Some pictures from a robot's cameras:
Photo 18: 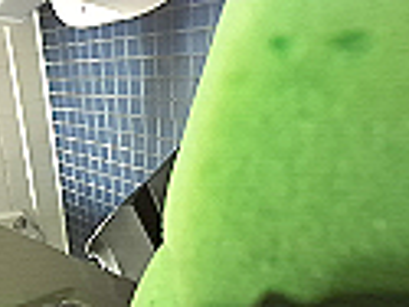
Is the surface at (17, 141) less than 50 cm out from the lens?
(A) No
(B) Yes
A
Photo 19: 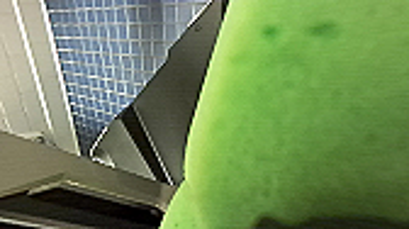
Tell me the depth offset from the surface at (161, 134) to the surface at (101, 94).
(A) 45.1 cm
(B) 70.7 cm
A
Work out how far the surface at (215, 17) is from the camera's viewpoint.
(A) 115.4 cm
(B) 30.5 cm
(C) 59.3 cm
B
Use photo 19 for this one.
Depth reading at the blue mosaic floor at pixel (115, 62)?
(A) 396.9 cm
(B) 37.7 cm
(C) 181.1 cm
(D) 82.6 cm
D
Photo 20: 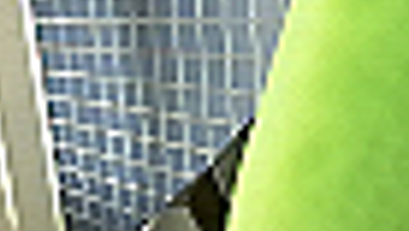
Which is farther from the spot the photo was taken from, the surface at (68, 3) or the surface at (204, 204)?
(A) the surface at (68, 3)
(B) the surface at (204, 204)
A
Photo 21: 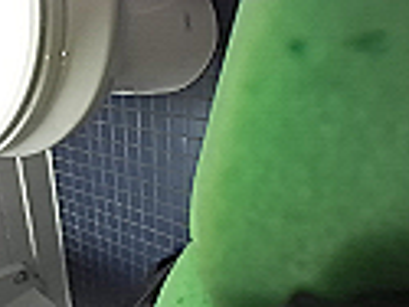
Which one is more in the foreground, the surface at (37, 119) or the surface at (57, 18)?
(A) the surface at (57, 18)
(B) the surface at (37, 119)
A
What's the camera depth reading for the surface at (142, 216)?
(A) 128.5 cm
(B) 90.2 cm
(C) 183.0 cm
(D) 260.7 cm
B
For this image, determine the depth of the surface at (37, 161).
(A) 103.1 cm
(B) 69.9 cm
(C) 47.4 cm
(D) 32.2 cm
A
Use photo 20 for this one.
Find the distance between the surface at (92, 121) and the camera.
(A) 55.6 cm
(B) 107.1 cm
B
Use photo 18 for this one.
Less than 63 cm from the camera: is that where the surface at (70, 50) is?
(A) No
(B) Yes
A
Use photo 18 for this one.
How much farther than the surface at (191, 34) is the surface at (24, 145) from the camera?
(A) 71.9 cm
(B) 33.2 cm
B
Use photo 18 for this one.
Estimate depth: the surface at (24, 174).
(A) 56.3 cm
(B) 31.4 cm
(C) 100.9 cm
C
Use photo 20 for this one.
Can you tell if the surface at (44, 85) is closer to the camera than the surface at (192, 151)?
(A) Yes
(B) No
B
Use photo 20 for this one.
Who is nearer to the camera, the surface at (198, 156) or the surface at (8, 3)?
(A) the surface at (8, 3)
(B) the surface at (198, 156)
B
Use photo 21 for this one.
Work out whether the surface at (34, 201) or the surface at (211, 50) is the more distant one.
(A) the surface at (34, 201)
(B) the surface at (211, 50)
A
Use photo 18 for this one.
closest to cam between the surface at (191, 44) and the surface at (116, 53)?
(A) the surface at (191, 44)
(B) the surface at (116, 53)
A
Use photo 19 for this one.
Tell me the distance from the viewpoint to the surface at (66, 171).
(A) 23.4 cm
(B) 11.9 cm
A
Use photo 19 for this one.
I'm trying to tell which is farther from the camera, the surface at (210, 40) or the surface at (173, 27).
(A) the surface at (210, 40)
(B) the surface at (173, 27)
B
